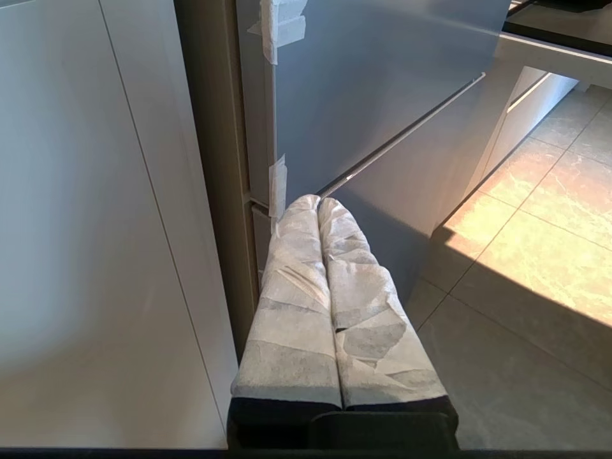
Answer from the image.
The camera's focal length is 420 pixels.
depth order the point at x=472, y=410 vs the point at x=87, y=380 - farther: The point at x=472, y=410
more distant: the point at x=589, y=391 or the point at x=162, y=366: The point at x=589, y=391
which farther the point at x=169, y=240 or the point at x=477, y=406: The point at x=477, y=406
the point at x=333, y=78 depth from viewpoint: 17.2 inches
